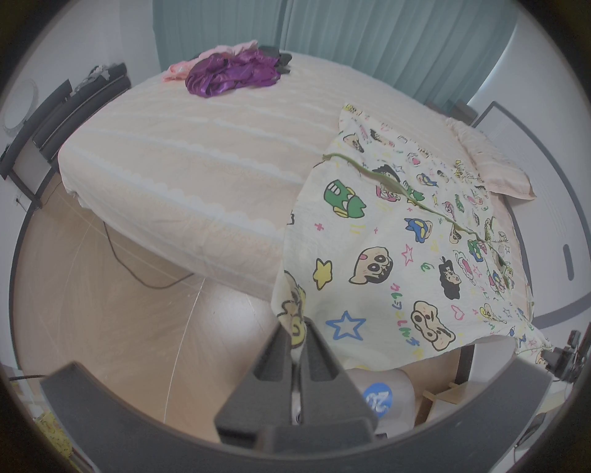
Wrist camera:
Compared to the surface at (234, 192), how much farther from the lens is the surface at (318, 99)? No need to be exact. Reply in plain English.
By about 0.15 m.
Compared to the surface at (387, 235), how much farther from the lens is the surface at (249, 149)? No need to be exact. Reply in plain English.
By about 0.05 m.
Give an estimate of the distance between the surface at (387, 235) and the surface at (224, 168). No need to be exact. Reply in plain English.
It's about 0.20 m.
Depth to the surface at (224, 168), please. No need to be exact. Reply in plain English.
Approximately 0.18 m.
